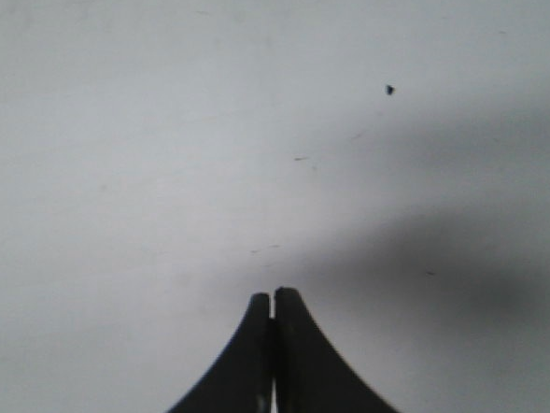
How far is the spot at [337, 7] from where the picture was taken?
about 0.238 m
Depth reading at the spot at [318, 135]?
about 0.245 m
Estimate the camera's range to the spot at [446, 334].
about 0.251 m
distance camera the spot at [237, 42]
about 0.242 m
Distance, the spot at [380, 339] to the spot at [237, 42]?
about 0.177 m
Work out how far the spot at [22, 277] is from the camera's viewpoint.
about 0.262 m
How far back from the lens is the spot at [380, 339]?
about 0.254 m
